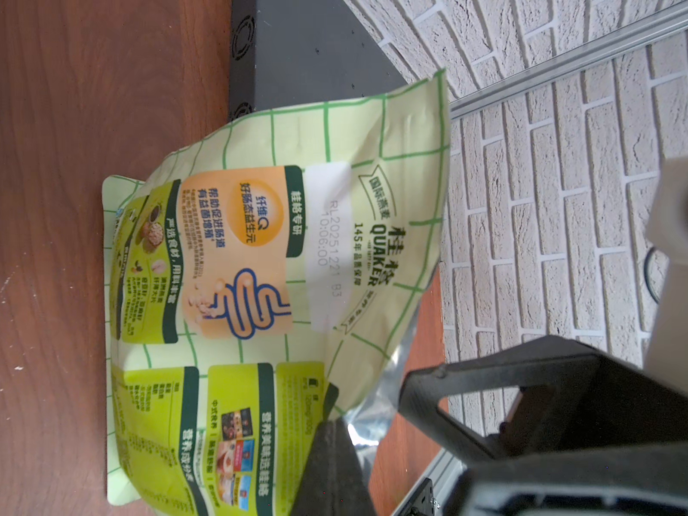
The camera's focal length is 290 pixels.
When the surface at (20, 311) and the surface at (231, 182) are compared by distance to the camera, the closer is the surface at (231, 182).
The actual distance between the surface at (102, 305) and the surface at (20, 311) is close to 3.7 centimeters.
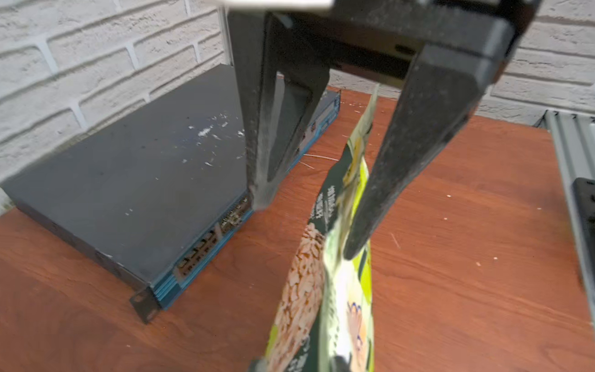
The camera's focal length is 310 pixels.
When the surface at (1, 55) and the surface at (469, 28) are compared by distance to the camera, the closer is the surface at (469, 28).
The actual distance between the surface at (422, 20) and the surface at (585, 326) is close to 36.8 centimeters.
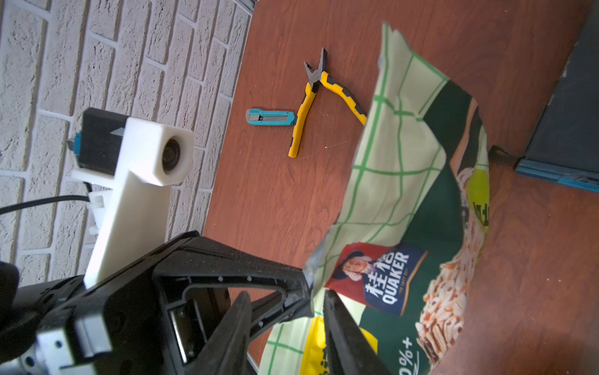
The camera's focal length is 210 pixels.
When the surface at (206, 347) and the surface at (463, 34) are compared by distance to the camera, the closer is the surface at (206, 347).
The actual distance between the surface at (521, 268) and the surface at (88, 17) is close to 73.8 centimeters.
